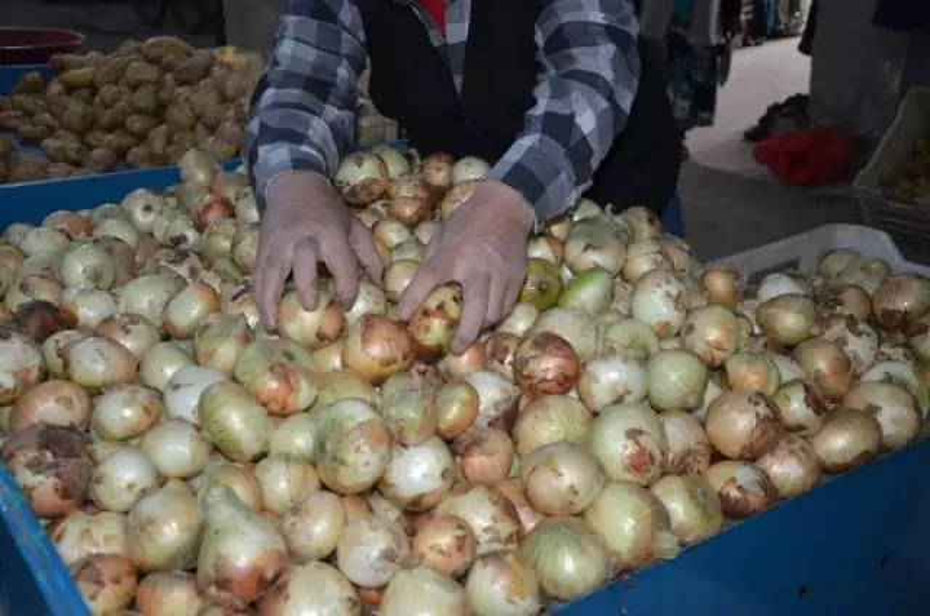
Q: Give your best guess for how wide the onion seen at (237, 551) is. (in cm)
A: That'd be about 6.8 cm.
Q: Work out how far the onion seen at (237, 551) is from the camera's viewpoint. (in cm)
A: Roughly 112.6 cm from the viewpoint.
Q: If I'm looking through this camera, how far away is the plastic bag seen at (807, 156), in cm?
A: It's about 418.1 cm away.
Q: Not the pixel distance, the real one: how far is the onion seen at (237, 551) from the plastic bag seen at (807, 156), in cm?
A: Just about 332.3 cm.
